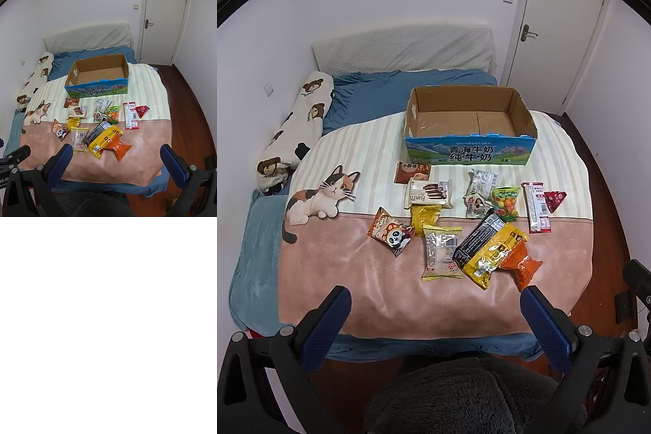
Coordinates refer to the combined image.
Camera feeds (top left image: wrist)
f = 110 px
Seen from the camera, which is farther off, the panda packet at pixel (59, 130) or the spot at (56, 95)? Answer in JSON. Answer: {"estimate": "spot at (56, 95)"}
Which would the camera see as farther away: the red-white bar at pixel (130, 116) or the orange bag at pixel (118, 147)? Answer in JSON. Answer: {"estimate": "red-white bar"}
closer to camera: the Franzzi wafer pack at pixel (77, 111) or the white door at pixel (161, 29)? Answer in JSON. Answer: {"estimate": "Franzzi wafer pack"}
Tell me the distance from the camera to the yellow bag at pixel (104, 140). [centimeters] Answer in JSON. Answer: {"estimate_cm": 46.2}
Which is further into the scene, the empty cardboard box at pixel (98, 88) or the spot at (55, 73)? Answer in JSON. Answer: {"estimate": "spot at (55, 73)"}
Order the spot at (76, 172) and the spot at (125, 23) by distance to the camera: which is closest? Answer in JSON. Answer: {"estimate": "spot at (76, 172)"}
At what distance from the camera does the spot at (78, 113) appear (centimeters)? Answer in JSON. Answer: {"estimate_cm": 52.8}
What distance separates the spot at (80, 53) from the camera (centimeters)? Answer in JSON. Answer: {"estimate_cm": 157.5}
